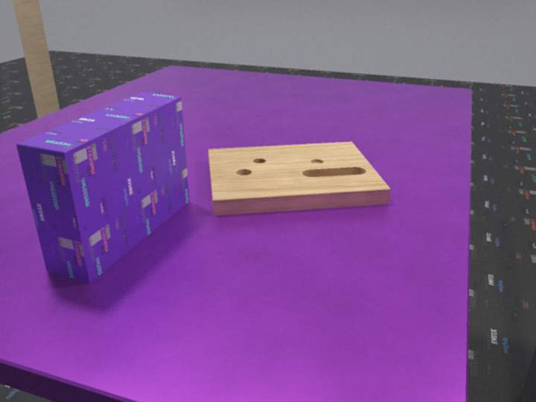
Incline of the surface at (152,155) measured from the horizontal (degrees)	90°
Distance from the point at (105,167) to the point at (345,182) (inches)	11.9 inches
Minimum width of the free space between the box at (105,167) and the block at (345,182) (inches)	1.1 inches
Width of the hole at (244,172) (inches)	0.8 inches
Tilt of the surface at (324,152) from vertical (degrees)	90°
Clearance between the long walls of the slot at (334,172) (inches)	1.0 inches
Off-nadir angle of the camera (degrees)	63°
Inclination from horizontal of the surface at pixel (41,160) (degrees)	90°
